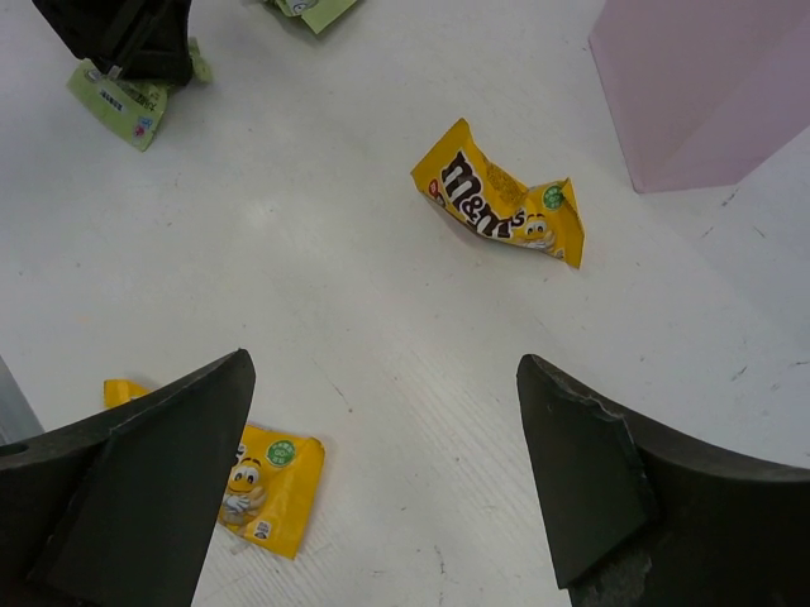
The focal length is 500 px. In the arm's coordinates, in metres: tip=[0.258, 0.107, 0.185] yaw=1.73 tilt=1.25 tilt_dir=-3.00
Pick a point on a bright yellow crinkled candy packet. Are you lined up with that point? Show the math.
Bright yellow crinkled candy packet: pixel (508, 211)
Going straight down, the gripper lands at: (382, 433)
Gap right in the picture ≈ 0.082 m
Gap up in the picture ≈ 0.145 m
Picture right, in the arm's axes = (cos(yaw), sin(yaw)) = (cos(1.73), sin(1.73)) = (-0.159, 0.987)
Picture up, in the arm's axes = (-sin(yaw), cos(yaw)) = (-0.987, -0.159)
Move = gap right × picture right + gap up × picture up = 0.082 × (-0.159, 0.987) + 0.145 × (-0.987, -0.159) = (-0.156, 0.058) m
Target = tip + move = (0.258, 0.107) + (-0.156, 0.058) = (0.102, 0.165) m
Length of the move = √((-0.156)² + 0.058²) = 0.166 m
Lined up (within 0.02 m)? 0.166 ≥ 0.02, so no
